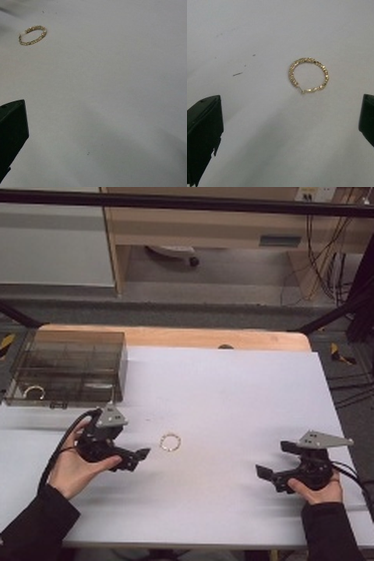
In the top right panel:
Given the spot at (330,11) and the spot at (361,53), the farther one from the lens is the spot at (330,11).
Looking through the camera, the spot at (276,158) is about 6 inches away.
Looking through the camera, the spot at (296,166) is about 6 inches away.
